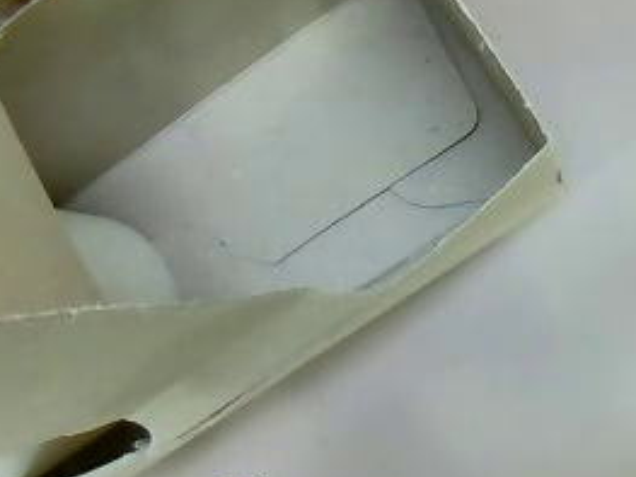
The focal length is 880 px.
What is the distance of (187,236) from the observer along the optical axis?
269 mm

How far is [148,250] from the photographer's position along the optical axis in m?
0.27

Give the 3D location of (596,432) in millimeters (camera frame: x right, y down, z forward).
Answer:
(74, 52, 224)

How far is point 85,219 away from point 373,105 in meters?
0.09

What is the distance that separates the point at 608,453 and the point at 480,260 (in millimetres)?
64

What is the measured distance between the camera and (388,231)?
0.25m

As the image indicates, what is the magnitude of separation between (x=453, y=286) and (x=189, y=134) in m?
0.10

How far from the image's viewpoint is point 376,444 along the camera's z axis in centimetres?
24.4

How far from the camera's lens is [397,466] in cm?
24.1

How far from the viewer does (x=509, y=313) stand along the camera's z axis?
0.771ft

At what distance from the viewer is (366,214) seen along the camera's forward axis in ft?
0.82

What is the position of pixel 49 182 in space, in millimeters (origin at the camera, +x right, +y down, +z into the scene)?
(-84, -17, 264)

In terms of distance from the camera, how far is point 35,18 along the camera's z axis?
0.617 feet

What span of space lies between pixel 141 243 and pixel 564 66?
5.35 inches

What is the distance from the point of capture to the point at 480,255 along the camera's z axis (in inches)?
9.42

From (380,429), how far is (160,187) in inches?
3.98

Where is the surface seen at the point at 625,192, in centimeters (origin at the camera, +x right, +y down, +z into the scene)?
(8.3, -1.3, 22.8)

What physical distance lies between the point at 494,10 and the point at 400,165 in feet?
0.17
